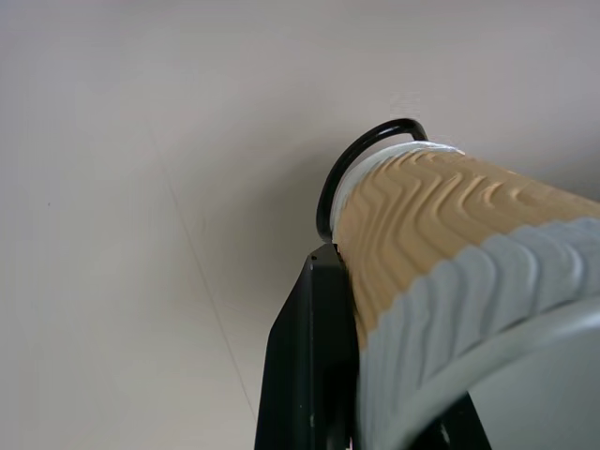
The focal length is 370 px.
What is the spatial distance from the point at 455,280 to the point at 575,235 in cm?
2.2

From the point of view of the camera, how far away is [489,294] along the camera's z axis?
2.40 inches

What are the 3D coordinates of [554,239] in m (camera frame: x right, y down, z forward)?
(0.045, 0.002, 0.064)

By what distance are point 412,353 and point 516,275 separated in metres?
0.022

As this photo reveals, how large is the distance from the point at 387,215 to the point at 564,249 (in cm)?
3.1

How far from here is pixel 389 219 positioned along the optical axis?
0.076 meters

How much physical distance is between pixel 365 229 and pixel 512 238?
29 mm

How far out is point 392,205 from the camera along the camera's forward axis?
0.259 feet

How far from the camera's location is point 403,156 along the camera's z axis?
100 mm

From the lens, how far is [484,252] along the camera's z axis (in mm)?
66

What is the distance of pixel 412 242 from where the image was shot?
0.071 metres

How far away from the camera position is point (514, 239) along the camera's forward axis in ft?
0.215

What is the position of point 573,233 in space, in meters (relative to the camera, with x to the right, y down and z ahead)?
(0.048, 0.001, 0.064)

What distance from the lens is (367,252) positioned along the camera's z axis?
0.075 meters

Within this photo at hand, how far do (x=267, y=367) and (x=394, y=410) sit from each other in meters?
0.022

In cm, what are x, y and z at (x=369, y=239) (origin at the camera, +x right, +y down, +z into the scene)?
(1.4, 0.3, 7.7)

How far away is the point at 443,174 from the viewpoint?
0.080 metres

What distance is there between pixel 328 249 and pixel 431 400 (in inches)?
1.63
